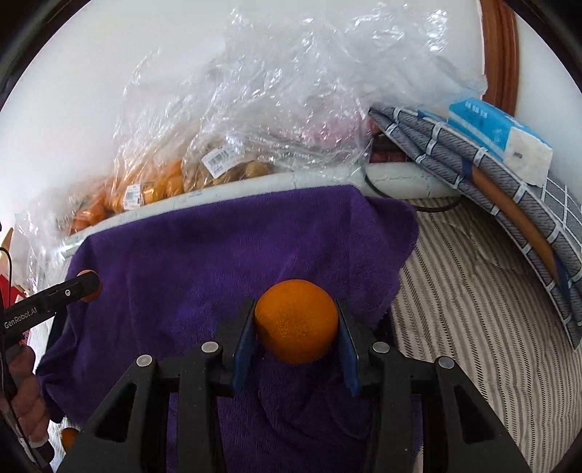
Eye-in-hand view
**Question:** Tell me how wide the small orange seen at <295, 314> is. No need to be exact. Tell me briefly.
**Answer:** Around 4 centimetres, I'd say.

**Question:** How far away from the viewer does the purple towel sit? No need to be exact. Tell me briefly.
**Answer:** Roughly 17 centimetres from the viewpoint.

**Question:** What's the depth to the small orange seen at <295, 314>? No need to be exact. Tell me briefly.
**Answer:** Close to 9 centimetres.

